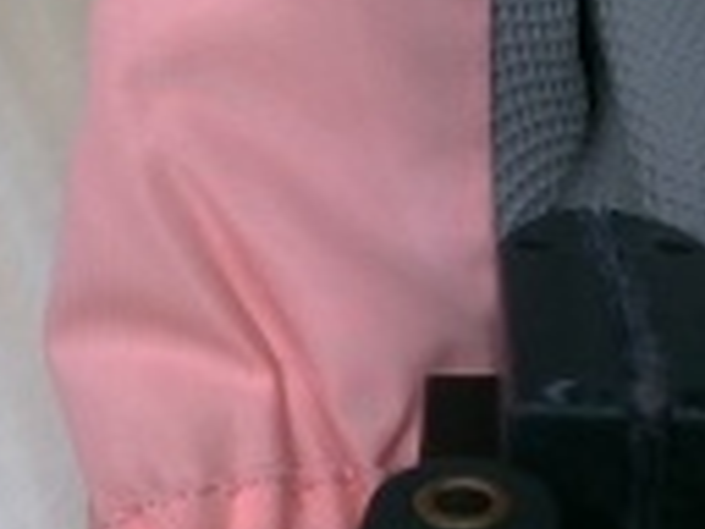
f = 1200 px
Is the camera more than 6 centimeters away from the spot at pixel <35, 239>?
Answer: yes
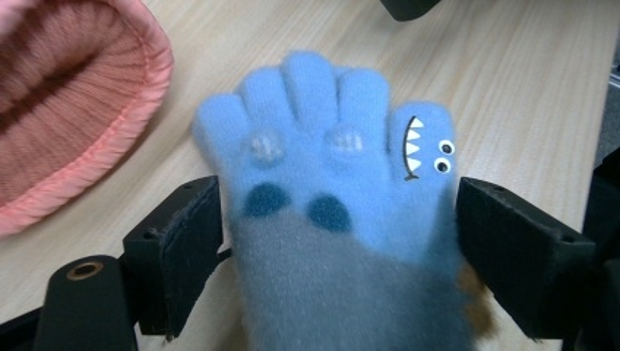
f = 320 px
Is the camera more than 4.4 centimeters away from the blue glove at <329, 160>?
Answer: yes
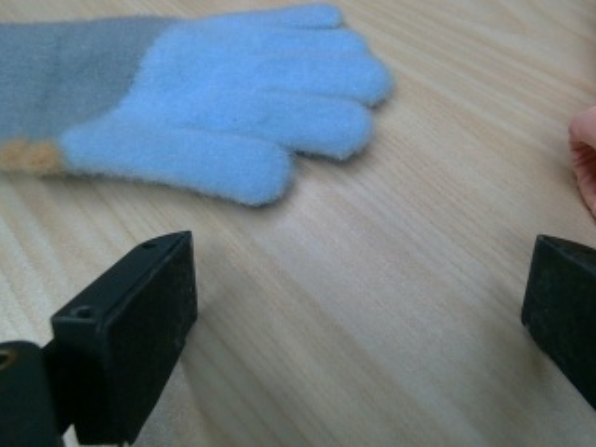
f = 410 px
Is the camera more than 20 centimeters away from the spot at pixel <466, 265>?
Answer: no
